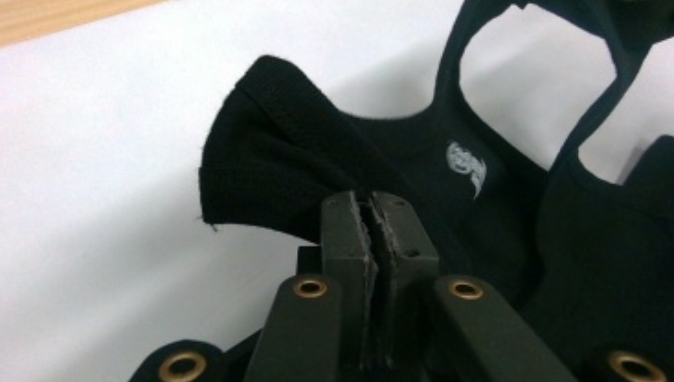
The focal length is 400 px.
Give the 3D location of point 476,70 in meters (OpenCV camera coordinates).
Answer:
(0.108, -0.093, 0.313)

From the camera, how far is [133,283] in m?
0.167

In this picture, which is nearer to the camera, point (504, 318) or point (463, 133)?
point (504, 318)

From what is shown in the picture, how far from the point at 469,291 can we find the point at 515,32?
35.4 cm

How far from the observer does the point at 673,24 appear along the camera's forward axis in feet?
0.575

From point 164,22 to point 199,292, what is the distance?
0.641ft

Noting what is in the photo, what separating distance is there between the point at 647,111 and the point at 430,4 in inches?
7.79

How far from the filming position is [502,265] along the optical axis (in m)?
0.210

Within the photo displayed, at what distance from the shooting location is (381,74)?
0.936 feet

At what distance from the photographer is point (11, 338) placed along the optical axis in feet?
0.480

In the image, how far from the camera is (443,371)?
2.69 inches

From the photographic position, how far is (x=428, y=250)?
0.080 m

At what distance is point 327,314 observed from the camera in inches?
2.53

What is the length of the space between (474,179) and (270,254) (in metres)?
0.122

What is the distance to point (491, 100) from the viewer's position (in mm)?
294

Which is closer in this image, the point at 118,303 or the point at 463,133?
the point at 118,303

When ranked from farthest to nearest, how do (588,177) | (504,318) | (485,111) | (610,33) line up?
(485,111) → (588,177) → (610,33) → (504,318)

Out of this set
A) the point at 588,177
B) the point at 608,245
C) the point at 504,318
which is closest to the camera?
the point at 504,318

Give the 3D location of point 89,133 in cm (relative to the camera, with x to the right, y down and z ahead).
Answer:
(-13.0, -3.0, 20.6)

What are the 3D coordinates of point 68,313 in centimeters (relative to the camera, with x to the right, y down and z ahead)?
(-10.8, 4.9, 15.5)

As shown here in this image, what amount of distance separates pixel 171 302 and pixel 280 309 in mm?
121

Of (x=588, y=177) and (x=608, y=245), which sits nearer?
(x=608, y=245)

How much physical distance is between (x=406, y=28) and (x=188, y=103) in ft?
0.627
